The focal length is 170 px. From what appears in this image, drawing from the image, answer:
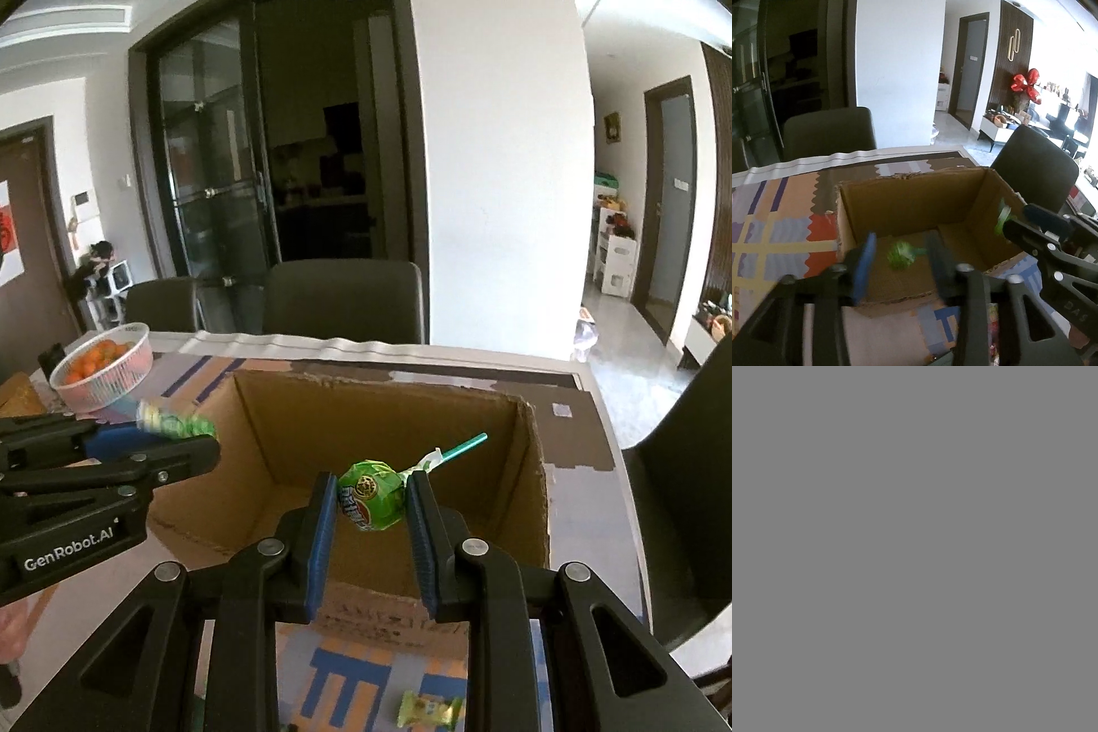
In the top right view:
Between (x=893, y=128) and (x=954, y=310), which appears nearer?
(x=954, y=310)

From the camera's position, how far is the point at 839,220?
6.39 inches

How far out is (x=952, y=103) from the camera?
126.17 inches

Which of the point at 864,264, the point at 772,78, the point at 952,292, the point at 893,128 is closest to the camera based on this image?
the point at 952,292

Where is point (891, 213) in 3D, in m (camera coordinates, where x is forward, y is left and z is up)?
(0.255, 0.035, -0.045)

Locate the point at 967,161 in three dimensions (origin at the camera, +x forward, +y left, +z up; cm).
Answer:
(55.1, -17.2, 7.1)

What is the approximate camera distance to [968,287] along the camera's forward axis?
60mm

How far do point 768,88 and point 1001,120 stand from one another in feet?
8.212

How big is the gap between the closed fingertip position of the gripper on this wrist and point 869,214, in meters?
0.127

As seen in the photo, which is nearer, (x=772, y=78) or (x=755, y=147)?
(x=755, y=147)

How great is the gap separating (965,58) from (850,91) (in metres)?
2.747

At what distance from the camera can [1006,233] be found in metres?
0.123

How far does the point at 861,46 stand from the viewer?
0.822m

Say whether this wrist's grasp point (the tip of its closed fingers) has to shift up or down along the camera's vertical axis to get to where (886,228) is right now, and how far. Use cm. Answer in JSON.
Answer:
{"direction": "down", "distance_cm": 3.5}

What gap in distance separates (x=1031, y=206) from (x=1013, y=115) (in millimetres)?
2615

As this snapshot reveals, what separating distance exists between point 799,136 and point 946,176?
0.584 meters

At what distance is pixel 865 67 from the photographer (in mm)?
931

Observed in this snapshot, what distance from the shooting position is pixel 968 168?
24.7cm

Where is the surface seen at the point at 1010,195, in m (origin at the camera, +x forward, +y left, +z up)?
(0.223, -0.139, -0.016)

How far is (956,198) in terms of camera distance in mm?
280

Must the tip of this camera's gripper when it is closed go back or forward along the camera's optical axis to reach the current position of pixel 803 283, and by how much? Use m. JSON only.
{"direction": "back", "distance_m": 0.068}

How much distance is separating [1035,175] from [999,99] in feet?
6.681

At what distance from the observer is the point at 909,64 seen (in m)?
0.998

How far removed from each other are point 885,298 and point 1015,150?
74.0cm

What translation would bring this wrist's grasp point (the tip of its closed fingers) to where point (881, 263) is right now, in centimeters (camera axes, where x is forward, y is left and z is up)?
(13.6, 4.4, -9.4)

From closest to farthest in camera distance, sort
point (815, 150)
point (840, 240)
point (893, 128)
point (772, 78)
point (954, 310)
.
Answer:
point (840, 240) → point (954, 310) → point (815, 150) → point (893, 128) → point (772, 78)

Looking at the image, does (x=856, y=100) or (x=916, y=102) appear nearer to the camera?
(x=856, y=100)
